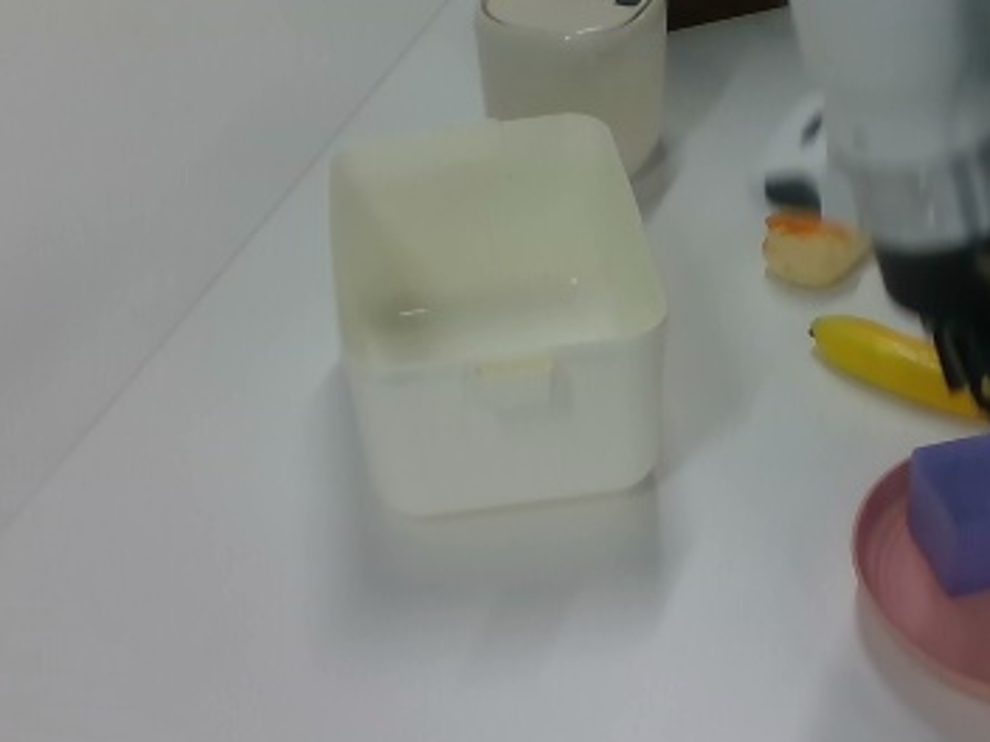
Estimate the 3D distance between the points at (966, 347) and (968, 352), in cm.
0.3
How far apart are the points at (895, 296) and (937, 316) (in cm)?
2.3
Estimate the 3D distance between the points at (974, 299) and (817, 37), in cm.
15.8
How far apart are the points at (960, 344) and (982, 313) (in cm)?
3.6
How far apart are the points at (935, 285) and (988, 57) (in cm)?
11.9
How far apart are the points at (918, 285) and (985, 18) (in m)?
0.14
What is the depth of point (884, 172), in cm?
74.9
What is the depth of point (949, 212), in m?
0.75
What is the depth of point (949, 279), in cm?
78.7
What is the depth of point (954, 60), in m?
0.71
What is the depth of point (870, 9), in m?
0.69
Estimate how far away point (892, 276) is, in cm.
80.7
